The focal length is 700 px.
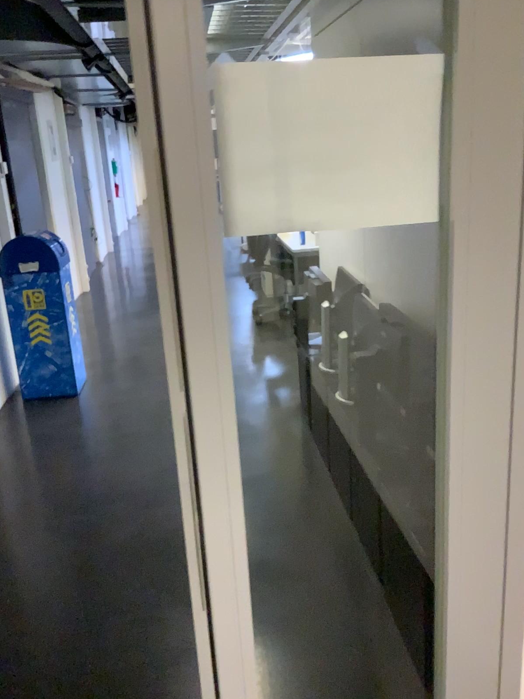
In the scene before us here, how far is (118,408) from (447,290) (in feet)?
12.1

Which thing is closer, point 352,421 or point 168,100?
point 168,100

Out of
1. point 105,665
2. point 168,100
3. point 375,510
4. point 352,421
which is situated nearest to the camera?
point 168,100

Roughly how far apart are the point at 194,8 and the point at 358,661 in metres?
1.95

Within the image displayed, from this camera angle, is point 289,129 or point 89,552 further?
point 89,552

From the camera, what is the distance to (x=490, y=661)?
1.14 m

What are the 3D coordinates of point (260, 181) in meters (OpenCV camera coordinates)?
(0.00, -0.22, 0.94)

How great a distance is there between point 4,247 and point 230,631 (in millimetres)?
4042

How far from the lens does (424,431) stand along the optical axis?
229 centimetres

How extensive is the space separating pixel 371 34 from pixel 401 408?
151 centimetres

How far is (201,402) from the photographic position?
37.8 inches

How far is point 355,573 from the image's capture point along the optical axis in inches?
103

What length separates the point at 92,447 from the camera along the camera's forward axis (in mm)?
3878

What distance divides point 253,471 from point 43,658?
4.75 ft

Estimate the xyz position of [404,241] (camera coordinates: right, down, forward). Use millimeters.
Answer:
(540, -410, 2659)

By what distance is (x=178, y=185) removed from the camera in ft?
2.88

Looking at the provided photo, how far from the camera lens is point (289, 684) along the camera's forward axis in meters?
2.09

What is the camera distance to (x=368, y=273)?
3179mm

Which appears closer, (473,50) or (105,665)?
(473,50)

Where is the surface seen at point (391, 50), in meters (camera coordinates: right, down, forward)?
(0.49, -1.12, 2.65)

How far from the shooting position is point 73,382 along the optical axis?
15.6ft

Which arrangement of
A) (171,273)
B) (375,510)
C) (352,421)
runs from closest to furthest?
(171,273)
(375,510)
(352,421)

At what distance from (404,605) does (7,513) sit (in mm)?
1867
